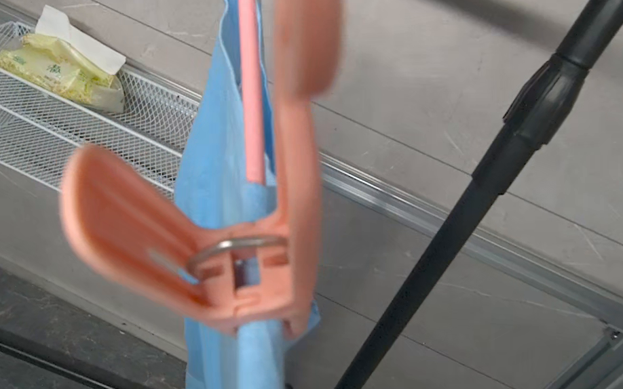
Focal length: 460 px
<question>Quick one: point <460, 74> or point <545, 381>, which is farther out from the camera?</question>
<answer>point <545, 381></answer>
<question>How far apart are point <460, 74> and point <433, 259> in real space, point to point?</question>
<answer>22.7 cm</answer>
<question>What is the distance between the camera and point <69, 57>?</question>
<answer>50.1 cm</answer>
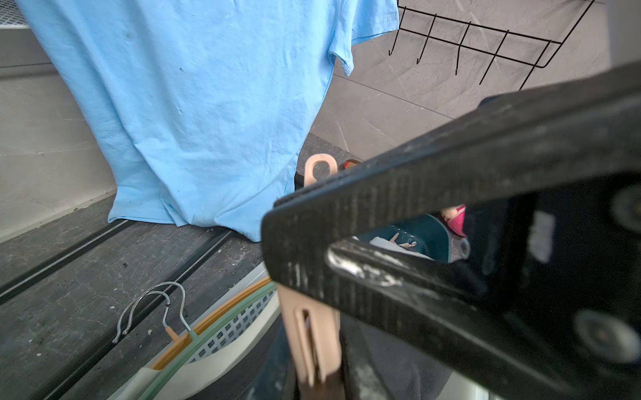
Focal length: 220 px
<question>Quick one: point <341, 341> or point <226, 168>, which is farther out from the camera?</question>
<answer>point <226, 168></answer>
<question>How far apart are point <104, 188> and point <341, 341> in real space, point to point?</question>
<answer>61.5 cm</answer>
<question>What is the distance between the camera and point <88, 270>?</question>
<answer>35.0 cm</answer>
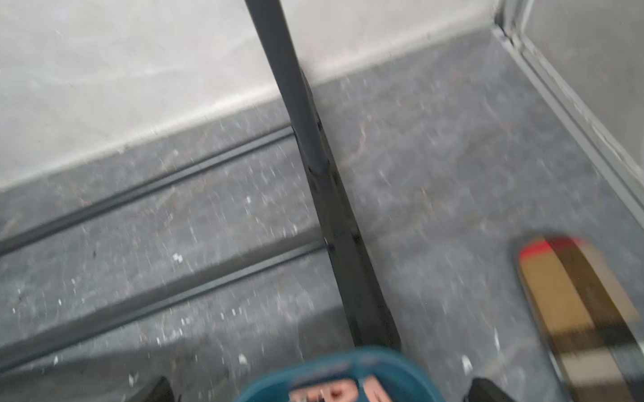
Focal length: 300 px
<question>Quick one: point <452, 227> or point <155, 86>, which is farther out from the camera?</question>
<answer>point <155, 86></answer>
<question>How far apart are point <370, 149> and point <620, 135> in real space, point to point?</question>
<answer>29.5 cm</answer>
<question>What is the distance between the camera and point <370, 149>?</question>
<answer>38.0 cm</answer>
